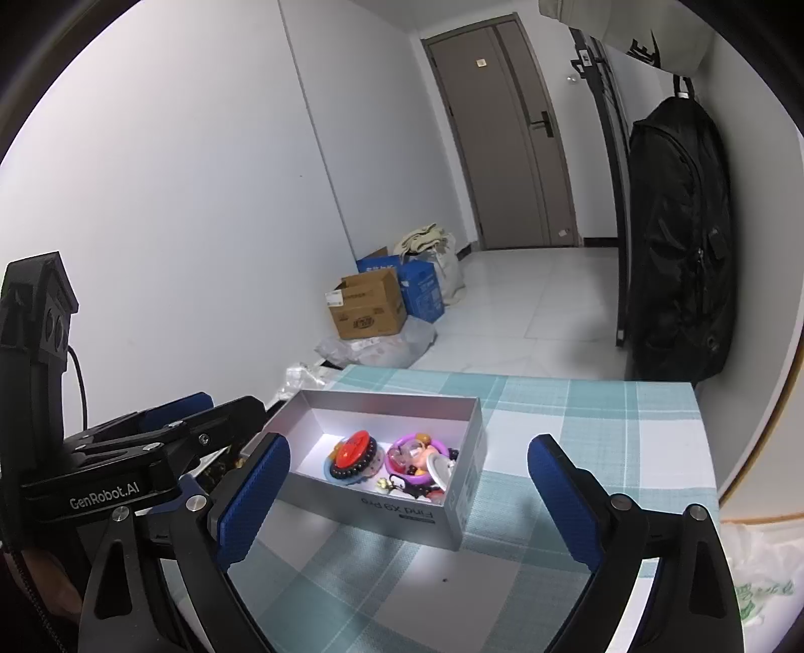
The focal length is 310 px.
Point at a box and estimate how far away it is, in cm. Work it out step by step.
Position in the image: (367, 307)
Endpoints: (332, 315), (401, 298)
Apparent size = sqrt((401 - 332)^2 + (315 - 298)^2) = 71 px
Physical size ≈ 28.9 cm
Distance from the camera = focal length * physical size / apparent size = 310 * 28.9 / 71 = 126.2 cm
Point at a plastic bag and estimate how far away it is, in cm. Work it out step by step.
Position in the image: (400, 350)
Endpoints: (330, 362), (435, 335)
Apparent size = sqrt((435 - 330)^2 + (362 - 335)^2) = 108 px
Physical size ≈ 44.7 cm
Distance from the camera = focal length * physical size / apparent size = 310 * 44.7 / 108 = 128.3 cm
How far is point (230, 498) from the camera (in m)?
0.06
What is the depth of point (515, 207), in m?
2.19
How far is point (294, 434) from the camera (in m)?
0.29
